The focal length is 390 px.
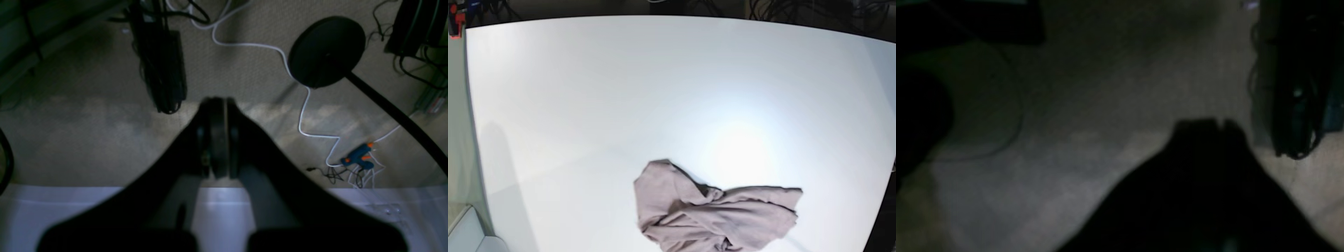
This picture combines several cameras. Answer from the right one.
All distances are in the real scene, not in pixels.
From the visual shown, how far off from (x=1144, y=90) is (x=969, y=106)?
0.335 metres

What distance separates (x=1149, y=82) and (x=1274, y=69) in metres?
0.212

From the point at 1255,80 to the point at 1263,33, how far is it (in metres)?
0.081

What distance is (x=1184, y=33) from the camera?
0.615 metres

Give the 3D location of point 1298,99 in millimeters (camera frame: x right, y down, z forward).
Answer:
(290, -46, 592)

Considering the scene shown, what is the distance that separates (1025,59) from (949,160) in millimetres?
324

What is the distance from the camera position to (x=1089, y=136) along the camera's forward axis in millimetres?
774

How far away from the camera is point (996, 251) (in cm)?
106.2

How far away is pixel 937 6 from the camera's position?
63.7 centimetres

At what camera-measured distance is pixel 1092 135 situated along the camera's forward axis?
77.0cm

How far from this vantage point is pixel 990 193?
92.7 centimetres

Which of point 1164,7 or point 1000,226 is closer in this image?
point 1164,7

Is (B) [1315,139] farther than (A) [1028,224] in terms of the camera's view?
No

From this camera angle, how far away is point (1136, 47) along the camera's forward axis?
0.648m

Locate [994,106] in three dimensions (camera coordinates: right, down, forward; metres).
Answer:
(-0.224, -0.032, 0.783)

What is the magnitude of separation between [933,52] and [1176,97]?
0.418 metres

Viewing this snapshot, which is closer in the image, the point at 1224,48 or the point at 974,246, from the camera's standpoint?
the point at 1224,48

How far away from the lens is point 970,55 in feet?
2.397

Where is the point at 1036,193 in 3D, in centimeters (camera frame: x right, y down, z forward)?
(-17.8, 15.1, 89.6)

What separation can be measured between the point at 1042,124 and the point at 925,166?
1.021ft

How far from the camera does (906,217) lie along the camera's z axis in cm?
104.2
